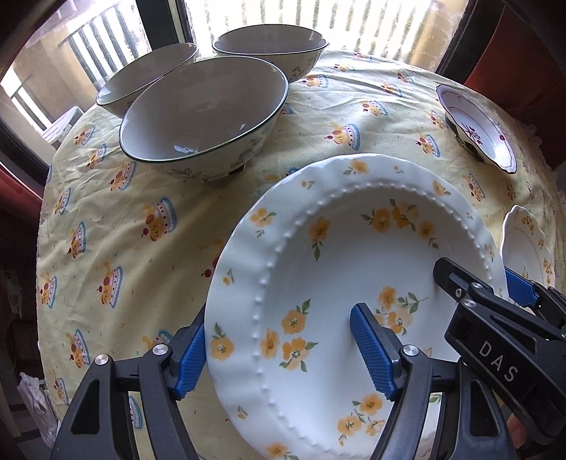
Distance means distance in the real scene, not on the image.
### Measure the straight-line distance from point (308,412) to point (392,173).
5.6 inches

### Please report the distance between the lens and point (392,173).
4.6 inches

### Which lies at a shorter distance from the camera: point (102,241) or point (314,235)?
point (314,235)

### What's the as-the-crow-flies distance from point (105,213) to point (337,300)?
8.9 inches

